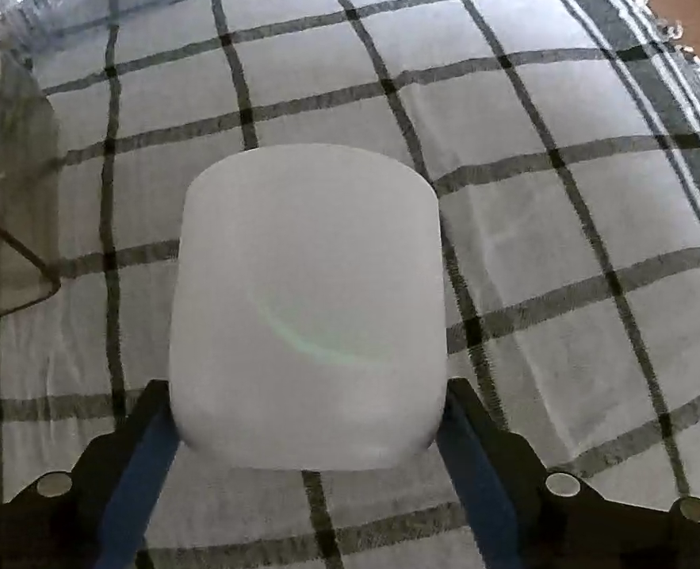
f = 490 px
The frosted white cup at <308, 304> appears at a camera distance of 9 centimetres.
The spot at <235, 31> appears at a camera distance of 21 centimetres.
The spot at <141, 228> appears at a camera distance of 17 centimetres.
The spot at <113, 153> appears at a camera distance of 18 centimetres.
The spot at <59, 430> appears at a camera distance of 14 centimetres.
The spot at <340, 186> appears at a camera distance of 10 centimetres.
